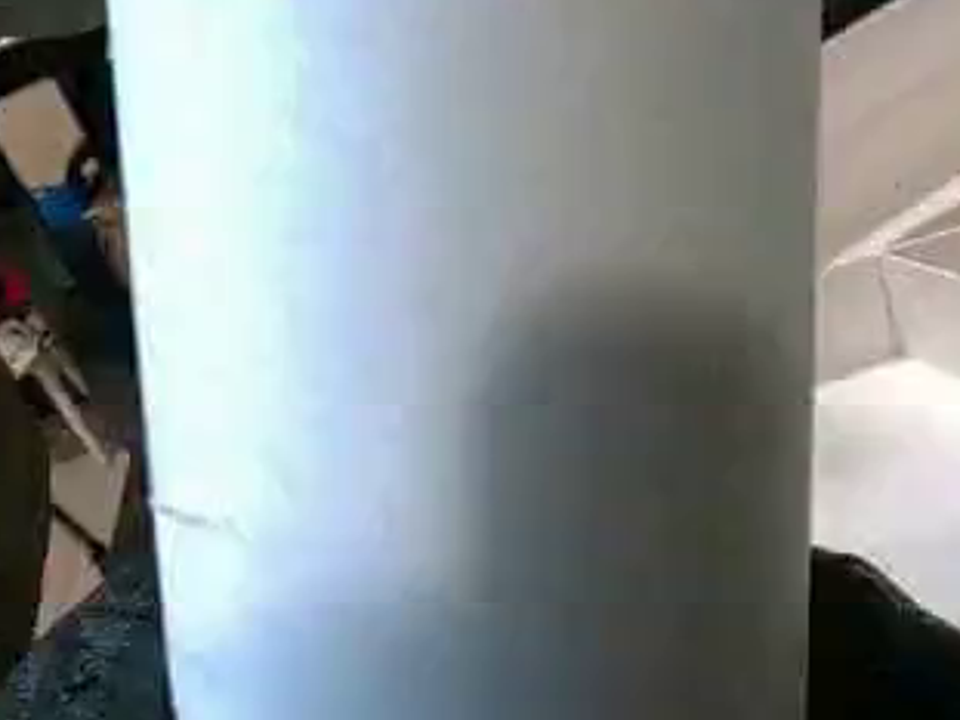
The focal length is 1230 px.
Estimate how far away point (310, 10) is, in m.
0.06
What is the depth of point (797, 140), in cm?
6.9
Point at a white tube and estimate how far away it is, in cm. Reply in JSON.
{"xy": [467, 32], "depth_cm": 6.0}
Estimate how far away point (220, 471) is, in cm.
7.0
